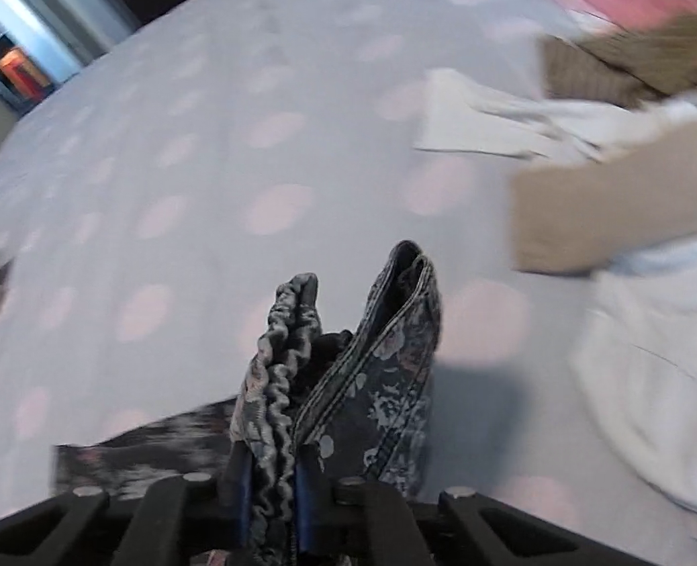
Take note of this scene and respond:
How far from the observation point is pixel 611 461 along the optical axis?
0.263m

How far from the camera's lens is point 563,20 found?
537 millimetres

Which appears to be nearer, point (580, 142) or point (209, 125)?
point (580, 142)

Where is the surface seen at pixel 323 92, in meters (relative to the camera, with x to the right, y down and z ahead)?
(-0.026, -0.248, 0.623)

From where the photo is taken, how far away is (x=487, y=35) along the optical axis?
0.568 m

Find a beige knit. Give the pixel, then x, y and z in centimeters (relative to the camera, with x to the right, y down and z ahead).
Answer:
(640, 201), at (20.0, -6.0, 29.9)

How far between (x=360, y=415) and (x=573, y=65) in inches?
18.20

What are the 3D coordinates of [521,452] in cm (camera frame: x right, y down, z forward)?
(11.1, 10.2, 29.0)

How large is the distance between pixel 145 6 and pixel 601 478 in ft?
8.411

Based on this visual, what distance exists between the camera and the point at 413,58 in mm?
592

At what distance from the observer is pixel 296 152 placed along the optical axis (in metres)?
0.564

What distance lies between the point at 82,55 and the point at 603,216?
3878 mm

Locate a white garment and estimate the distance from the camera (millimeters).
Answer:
(687, 368), 245 millimeters

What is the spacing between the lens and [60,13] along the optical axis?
2927mm

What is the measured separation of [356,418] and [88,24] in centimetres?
258.4

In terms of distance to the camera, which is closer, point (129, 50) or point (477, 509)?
point (477, 509)

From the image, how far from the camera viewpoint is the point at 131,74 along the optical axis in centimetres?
104.0

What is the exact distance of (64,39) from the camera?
298.2cm

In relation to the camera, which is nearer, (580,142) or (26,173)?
(580,142)
